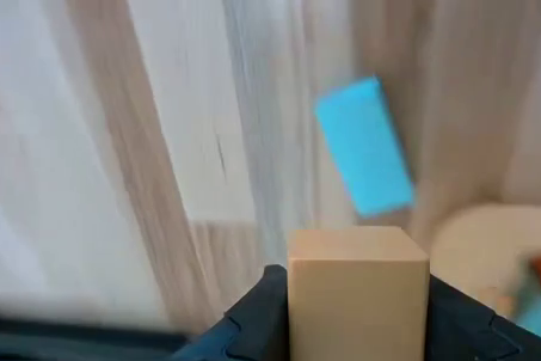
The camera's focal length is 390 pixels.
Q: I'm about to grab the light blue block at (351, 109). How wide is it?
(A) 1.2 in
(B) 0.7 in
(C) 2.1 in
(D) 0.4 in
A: (A)
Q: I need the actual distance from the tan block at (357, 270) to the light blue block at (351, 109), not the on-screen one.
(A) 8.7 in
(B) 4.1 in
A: (B)
